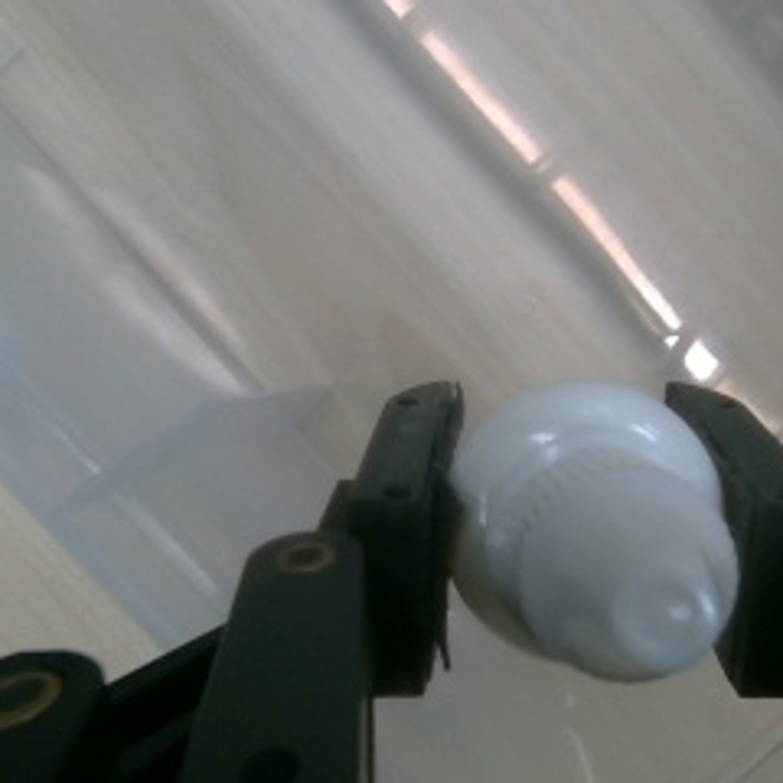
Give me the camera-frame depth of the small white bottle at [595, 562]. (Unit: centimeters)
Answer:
~6.8 cm
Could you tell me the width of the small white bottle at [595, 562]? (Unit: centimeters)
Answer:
~2.9 cm
